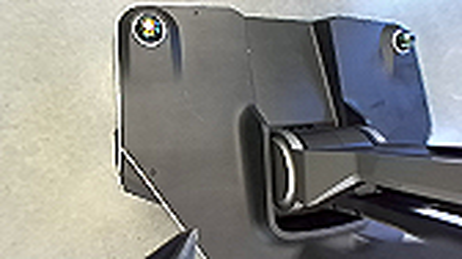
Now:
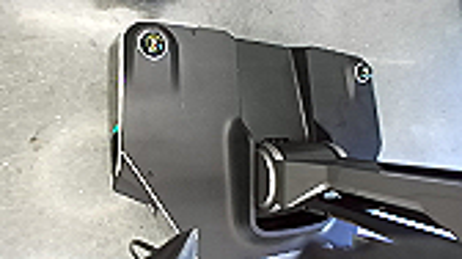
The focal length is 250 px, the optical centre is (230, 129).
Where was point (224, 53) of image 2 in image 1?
[230, 33]
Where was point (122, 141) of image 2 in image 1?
[122, 138]
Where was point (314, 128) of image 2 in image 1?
[344, 110]
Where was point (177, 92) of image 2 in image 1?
[179, 80]
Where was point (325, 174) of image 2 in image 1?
[355, 165]
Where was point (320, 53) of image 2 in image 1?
[347, 24]
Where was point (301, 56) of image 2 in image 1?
[324, 30]
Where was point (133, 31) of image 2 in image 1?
[127, 18]
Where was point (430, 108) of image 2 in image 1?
out of view
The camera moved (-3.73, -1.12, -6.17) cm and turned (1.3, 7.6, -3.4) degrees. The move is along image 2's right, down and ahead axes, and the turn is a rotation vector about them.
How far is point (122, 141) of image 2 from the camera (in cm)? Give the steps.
Same point in image 1: (122, 138)
Lens distortion: small
Without the rotation = (122, 138) rotated by (-1.3, -7.6, 3.4) degrees = (79, 137)
Shift in x = 79 - 122 = -43 px
Pixels from centre = 79 - 230 = -151 px
Depth = (focal length × move right - pixels from centre × move ahead) / shift = (250 × (-3.73) - (-151) × (-6.17)) / (-43) = (-932.5 - 931.67) / (-43) = -1864.17 / (-43) = 43.4 cm
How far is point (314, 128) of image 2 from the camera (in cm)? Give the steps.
Same point in image 1: (344, 110)
Lens distortion: small
Without the rotation = (344, 110) rotated by (-1.3, -7.6, 3.4) degrees = (307, 122)
Shift in x = 307 - 314 = -7 px, too small to triangulate
Depth by eye ≈ 60.4 cm
